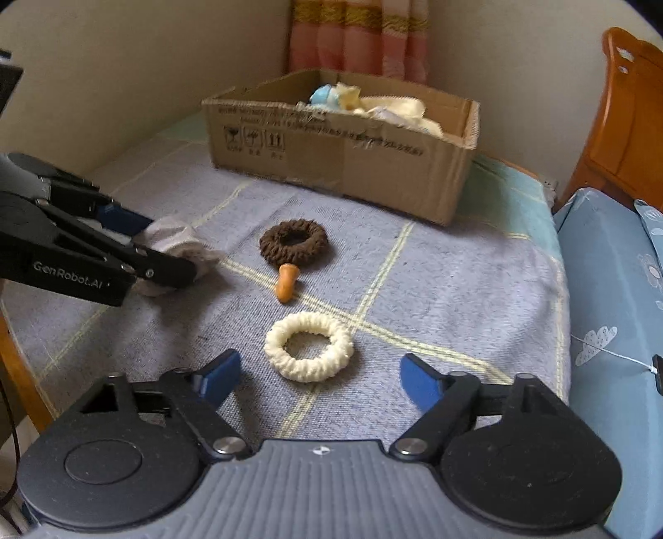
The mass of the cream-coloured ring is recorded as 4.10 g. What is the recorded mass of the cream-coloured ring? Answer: 4.10 g
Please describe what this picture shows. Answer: The picture shows a black gripper with blue pads facing a grey-blue cloth on which lie a cream ring, a brown ring and a small orange object, with an open cardboard box behind them and a second gripper at the left.
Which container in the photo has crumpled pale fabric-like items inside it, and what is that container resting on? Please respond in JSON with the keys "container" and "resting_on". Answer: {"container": "open cardboard box", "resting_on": "cloth-covered surface"}
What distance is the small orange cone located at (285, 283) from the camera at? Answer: 7.4 in
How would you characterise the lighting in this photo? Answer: Soft, moderate indoor lighting
